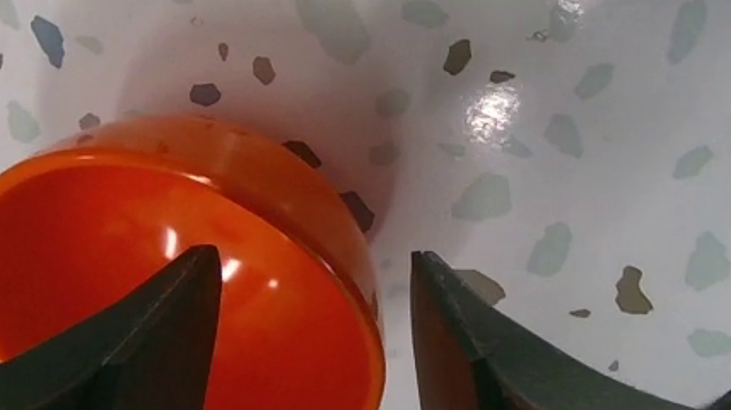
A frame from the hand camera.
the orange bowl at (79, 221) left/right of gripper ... Left
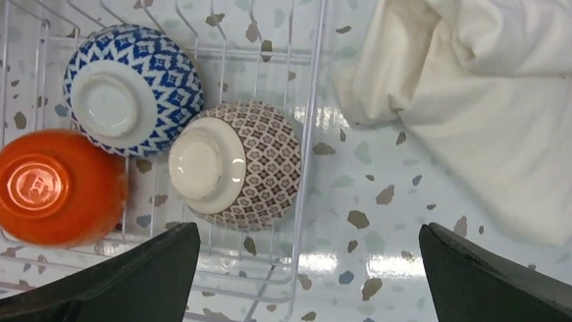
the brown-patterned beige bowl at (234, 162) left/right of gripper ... Left
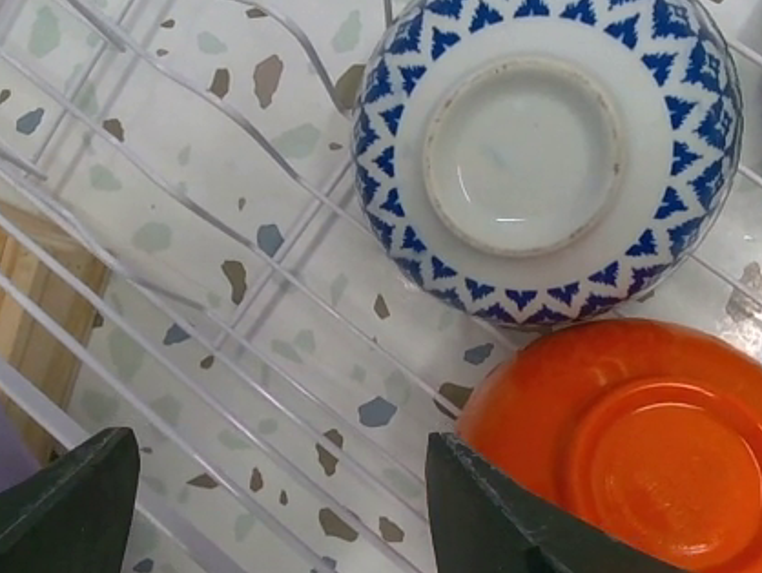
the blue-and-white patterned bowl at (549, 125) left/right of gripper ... Right
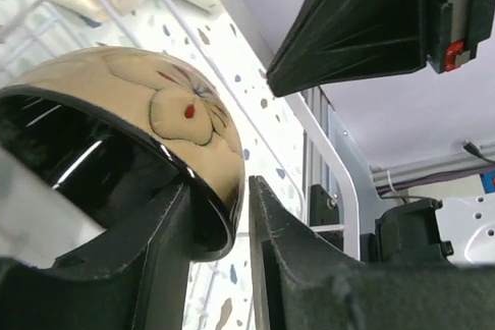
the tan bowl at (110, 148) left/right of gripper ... Left
